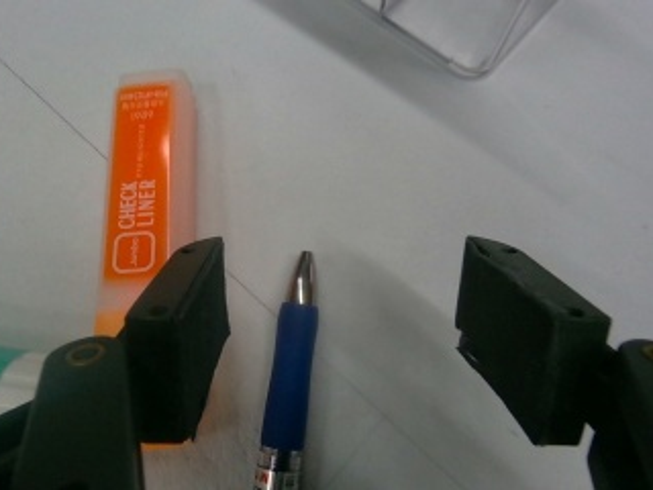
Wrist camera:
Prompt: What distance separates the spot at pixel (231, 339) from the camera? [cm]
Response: It's about 13.2 centimeters away.

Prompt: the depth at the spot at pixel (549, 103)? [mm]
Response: 153 millimeters from the camera.

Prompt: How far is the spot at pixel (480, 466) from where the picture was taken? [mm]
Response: 124 millimeters.

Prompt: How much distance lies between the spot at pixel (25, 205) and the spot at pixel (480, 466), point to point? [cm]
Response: That's roughly 16.3 centimeters.

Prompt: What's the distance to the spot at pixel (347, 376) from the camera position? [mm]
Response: The camera is 130 millimeters from the spot at pixel (347, 376).

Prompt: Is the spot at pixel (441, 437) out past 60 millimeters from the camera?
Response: yep

